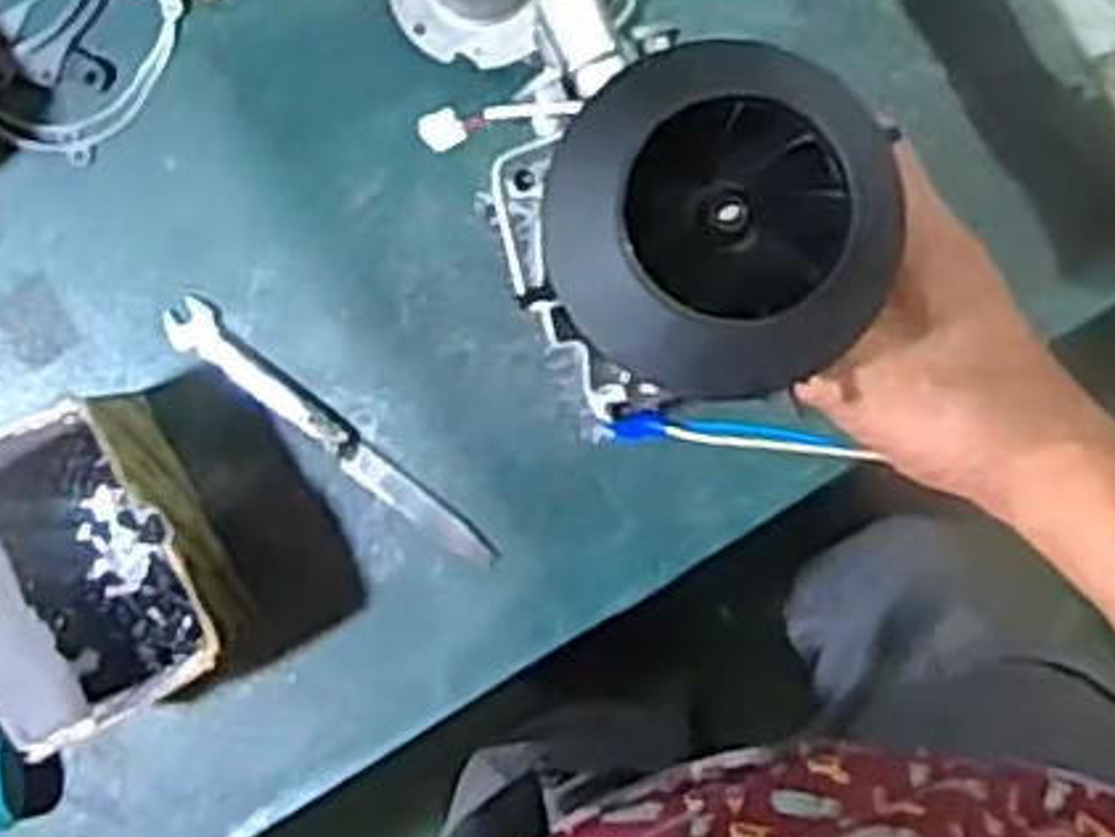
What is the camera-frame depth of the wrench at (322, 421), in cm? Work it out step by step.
Edges: (171, 310), (480, 565)
Actual size parallel to the image plane ≈ 20.7 cm
Apparent size = √((480 − 171)² + (565 − 310)²) = 401 px
Focal length ≈ 1490 px
Distance = focal length × actual size ÷ apparent size = 1490 × 20.7 ÷ 401 = 76.9 cm
